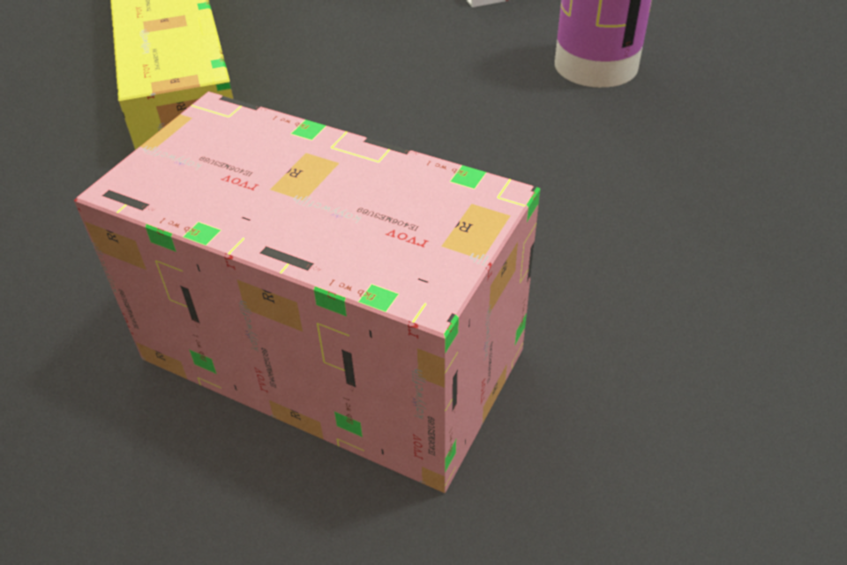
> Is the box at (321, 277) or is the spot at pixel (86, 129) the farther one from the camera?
spot at pixel (86, 129)
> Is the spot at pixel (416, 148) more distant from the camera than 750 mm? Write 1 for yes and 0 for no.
0
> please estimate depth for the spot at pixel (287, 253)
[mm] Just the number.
222
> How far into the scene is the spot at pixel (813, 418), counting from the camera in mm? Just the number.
273
